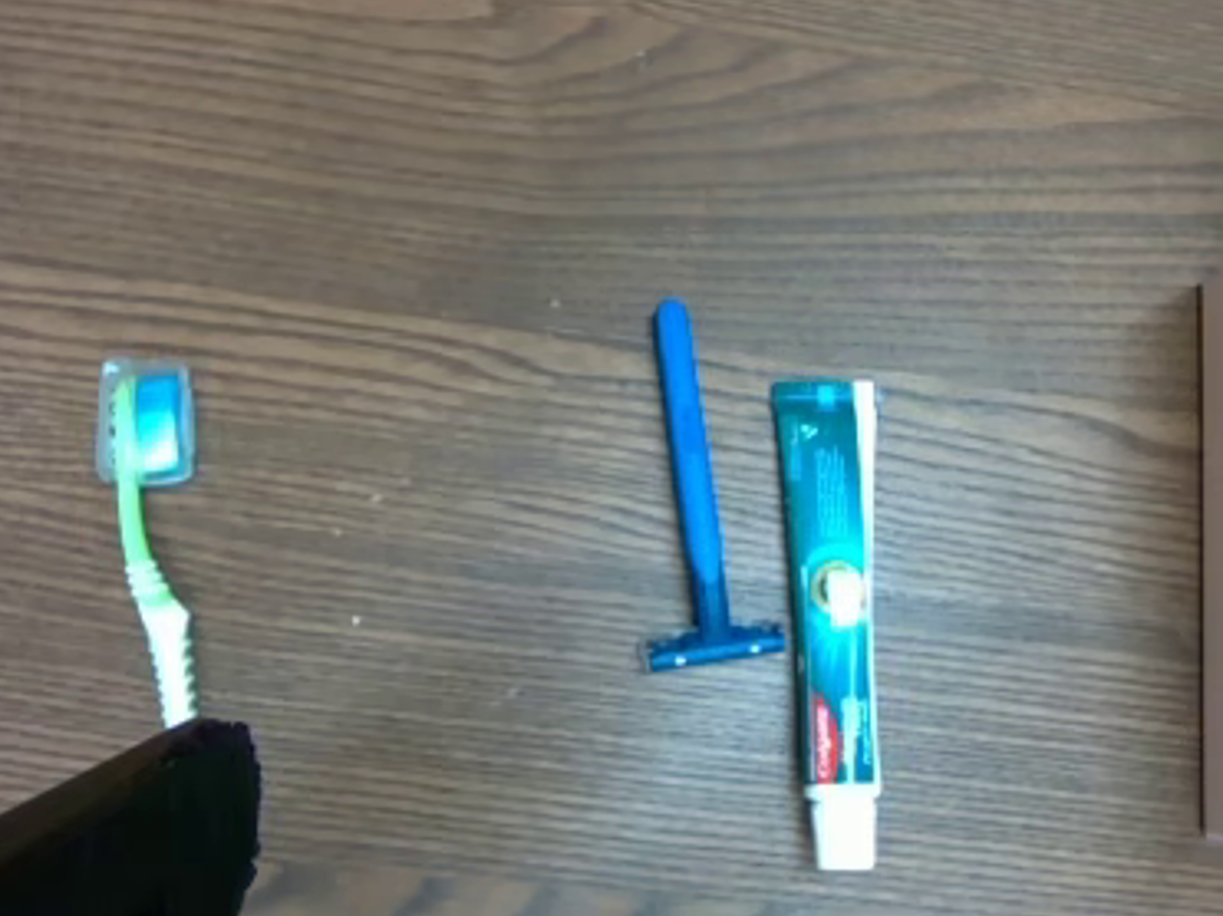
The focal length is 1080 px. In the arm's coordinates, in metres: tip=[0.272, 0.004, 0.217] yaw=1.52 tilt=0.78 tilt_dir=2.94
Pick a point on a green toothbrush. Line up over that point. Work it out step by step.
Green toothbrush: pixel (143, 571)
Spot straight below the gripper: (641, 756)
Error right in the picture ≈ -0.141 m
Error up in the picture ≈ 0.048 m
Picture right, in the arm's axes = (cos(yaw), sin(yaw)) = (cos(1.52), sin(1.52)) = (0.051, 0.999)
Picture up, in the arm's axes = (-sin(yaw), cos(yaw)) = (-0.999, 0.051)
Move = error right × picture right + error up × picture up = -0.141 × (0.051, 0.999) + 0.048 × (-0.999, 0.051) = (-0.055, -0.138) m
Target = tip + move = (0.272, 0.004) + (-0.055, -0.138) = (0.217, -0.134) m
Length of the move = √((-0.055)² + (-0.138)²) = 0.149 m
Lined up before the move (within 0.02 m)? 0.149 ≥ 0.02, so no
